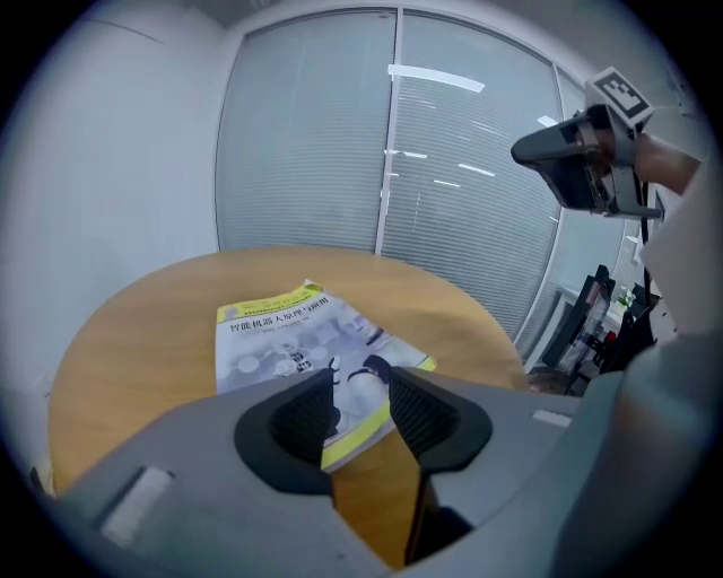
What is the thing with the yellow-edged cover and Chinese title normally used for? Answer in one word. Reading
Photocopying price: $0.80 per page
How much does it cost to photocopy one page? Photocopying one page costs $0.80.
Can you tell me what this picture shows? A gripper with black fingers points toward a book with a Chinese title lying on a round wooden table, with large glass panels and blinds behind it and another gripper-like device on the right.
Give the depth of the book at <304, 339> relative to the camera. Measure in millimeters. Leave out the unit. 215
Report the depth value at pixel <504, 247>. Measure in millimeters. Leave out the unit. 788
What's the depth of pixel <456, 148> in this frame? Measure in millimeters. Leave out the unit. 638
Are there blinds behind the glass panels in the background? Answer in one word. Yes
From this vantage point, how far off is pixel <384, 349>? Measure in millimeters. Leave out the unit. 218
